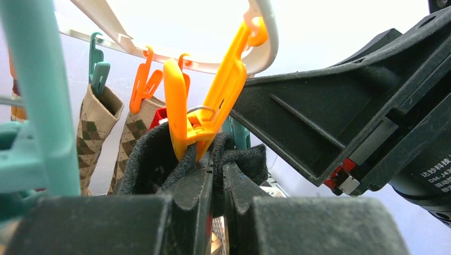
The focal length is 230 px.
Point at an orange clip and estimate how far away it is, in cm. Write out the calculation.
Position in the image: (144, 87)
Edges: (136, 78), (158, 85)
Apparent size = √((158 - 136)² + (85 - 78)²) = 23 px
Physical size ≈ 2.6 cm
Depth = focal length × physical size / apparent size = 230 × 2.6 / 23 = 26.0 cm
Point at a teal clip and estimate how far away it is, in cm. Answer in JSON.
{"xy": [99, 71], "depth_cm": 26.0}
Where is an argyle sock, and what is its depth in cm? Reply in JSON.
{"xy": [100, 111], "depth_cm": 26.7}
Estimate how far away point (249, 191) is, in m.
0.083
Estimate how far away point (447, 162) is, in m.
0.114
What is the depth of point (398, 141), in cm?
11.0
